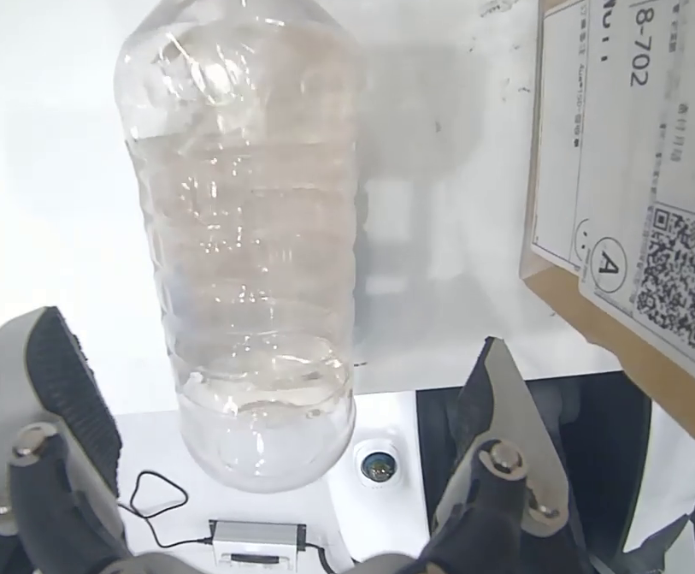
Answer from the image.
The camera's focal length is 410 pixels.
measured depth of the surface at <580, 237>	13.3 cm
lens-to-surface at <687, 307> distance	9.5 cm
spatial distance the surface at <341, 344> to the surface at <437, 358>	7.5 cm
